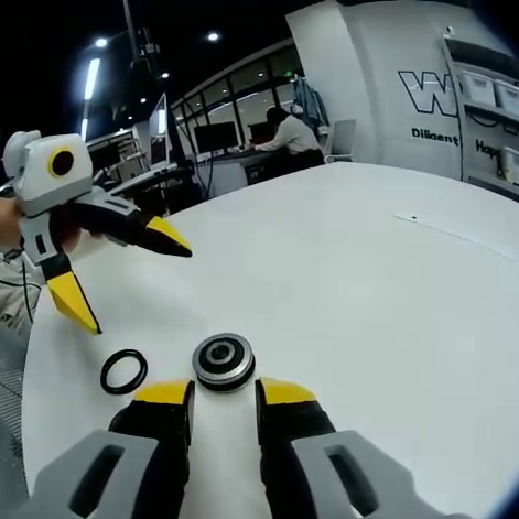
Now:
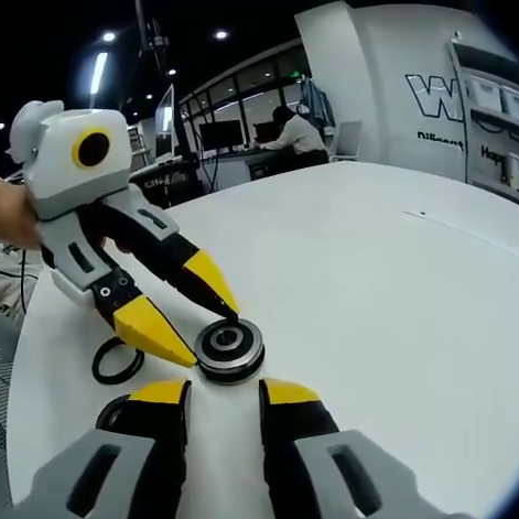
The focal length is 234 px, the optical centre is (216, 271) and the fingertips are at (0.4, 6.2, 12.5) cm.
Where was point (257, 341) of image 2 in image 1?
[247, 354]
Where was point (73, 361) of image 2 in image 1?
[83, 371]
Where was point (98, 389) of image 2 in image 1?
[107, 399]
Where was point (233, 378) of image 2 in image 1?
[227, 388]
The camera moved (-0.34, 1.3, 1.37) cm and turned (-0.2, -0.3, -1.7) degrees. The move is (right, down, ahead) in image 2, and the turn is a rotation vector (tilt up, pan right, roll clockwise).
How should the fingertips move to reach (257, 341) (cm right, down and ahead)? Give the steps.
Match in image 1: (247, 354)
Lens distortion: too large to triangulate
Depth by eye ≈ 13.1 cm
Right of the camera ≈ 2.4 cm
Down from the camera ≈ 4.1 cm
Offset = (right, down, depth) − fingertips = (2.4, 4.1, 13.1) − (0.4, 6.2, 12.5) = (2.0, -2.1, 0.6) cm
Would closing now pinch that exact spot? no
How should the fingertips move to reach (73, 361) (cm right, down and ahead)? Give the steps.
Match in image 1: (83, 371)
Lens distortion: too large to triangulate
Depth by eye ≈ 16.3 cm
Right of the camera ≈ -12.3 cm
Down from the camera ≈ 7.8 cm
Offset = (right, down, depth) − fingertips = (-12.3, 7.8, 16.3) − (0.4, 6.2, 12.5) = (-12.7, 1.6, 3.8) cm
Would closing now pinch that exact spot? no
